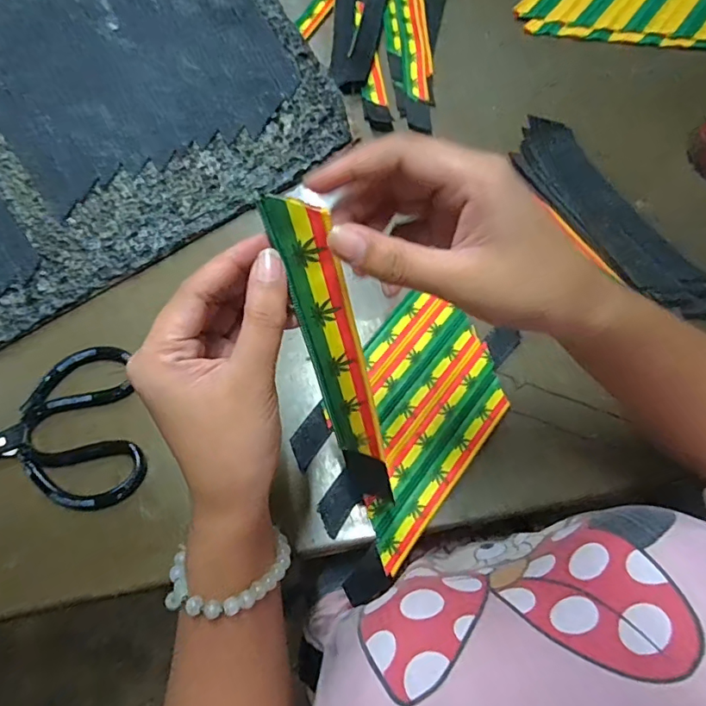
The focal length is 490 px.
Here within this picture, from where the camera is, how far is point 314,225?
0.21 m

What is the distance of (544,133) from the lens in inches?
19.34

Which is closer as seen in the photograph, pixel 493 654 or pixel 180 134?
pixel 493 654

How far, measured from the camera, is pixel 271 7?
51.0 centimetres

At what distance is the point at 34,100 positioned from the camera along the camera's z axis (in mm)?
460

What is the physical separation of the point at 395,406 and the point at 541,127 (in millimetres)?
332

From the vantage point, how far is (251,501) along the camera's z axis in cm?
22.3

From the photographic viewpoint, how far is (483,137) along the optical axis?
50.3cm

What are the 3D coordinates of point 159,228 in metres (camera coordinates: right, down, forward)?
(-0.188, -0.121, 0.468)

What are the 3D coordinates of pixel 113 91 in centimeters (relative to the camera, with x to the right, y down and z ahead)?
(-23.6, -25.8, 47.1)

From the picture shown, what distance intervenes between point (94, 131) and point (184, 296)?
36.7 cm

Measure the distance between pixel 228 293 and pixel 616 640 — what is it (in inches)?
9.03

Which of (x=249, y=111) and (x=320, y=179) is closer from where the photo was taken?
(x=320, y=179)

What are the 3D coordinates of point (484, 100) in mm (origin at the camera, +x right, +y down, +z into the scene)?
(148, -284, 530)

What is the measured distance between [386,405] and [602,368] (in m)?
0.19

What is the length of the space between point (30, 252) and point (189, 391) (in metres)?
0.35

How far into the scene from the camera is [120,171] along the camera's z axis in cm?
46.4

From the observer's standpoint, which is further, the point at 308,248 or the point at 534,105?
the point at 534,105

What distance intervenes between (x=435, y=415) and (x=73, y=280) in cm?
35.4

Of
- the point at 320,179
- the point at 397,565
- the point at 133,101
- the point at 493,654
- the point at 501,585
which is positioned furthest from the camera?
the point at 133,101

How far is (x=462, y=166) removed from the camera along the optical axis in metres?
0.19

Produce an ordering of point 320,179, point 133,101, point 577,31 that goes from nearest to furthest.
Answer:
point 320,179, point 133,101, point 577,31

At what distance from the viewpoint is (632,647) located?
0.692 feet
